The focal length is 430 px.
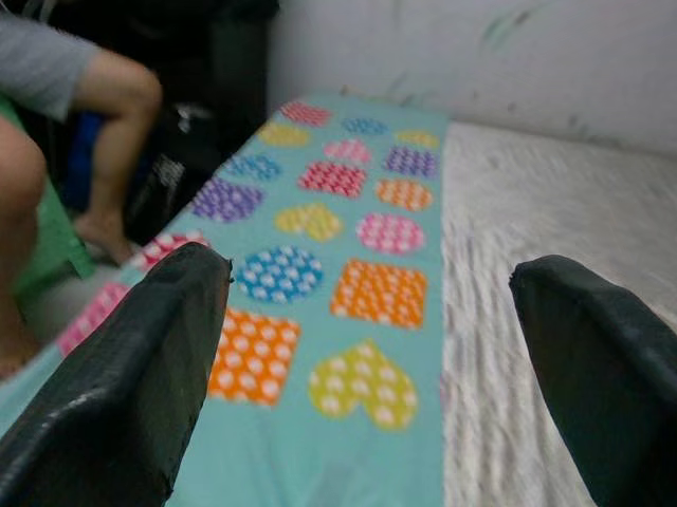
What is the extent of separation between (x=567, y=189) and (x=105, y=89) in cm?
109.7

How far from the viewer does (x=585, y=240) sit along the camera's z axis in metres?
0.854

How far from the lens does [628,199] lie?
1.034 metres

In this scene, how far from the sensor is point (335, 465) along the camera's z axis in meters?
0.439

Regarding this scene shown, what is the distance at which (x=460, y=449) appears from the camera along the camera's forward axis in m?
0.467

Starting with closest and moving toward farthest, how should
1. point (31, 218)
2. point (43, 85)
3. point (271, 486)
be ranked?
point (271, 486)
point (31, 218)
point (43, 85)

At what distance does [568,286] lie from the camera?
8.1cm

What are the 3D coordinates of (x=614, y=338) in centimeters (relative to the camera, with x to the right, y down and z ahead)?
(4.3, 1.4, 6.7)

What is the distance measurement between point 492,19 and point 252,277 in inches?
42.34

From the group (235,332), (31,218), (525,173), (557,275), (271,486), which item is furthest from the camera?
(525,173)

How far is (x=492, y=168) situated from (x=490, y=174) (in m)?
0.042

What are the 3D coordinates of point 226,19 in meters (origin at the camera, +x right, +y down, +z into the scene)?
(-0.263, -0.546, 1.025)

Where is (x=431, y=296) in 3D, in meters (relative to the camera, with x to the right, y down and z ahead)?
(0.144, 0.072, 0.671)

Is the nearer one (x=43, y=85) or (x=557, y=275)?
(x=557, y=275)

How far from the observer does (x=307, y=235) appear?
0.775 meters

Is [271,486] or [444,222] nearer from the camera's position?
[271,486]

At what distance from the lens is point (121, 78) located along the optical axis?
978 mm

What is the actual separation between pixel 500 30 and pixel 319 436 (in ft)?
4.103

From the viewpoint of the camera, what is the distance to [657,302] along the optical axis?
71.5 centimetres

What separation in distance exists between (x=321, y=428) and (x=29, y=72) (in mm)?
952

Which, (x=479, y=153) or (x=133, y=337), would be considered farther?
(x=479, y=153)

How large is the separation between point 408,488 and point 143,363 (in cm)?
43.7

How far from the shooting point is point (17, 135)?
2.291 feet
